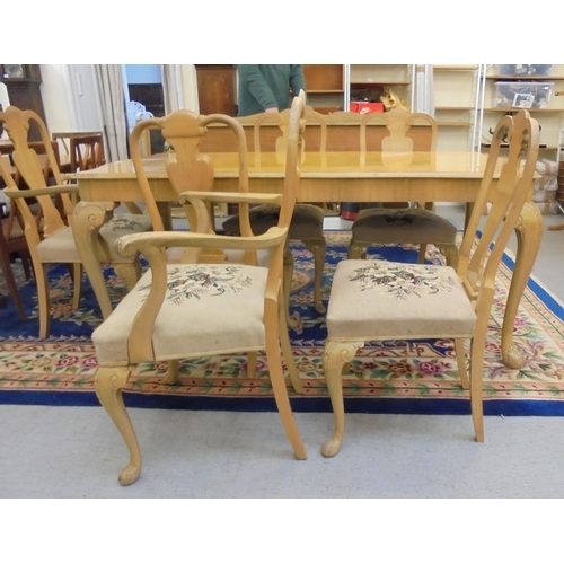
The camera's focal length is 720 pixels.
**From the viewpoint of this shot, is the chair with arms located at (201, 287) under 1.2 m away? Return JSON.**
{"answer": false}

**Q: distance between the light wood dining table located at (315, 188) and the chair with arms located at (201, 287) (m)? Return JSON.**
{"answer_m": 0.59}

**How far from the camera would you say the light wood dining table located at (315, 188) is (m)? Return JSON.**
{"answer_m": 2.43}

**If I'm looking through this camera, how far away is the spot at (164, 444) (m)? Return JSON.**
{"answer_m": 2.20}

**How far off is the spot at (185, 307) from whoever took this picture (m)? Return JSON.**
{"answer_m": 2.01}

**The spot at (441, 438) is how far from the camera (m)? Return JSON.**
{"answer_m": 2.21}

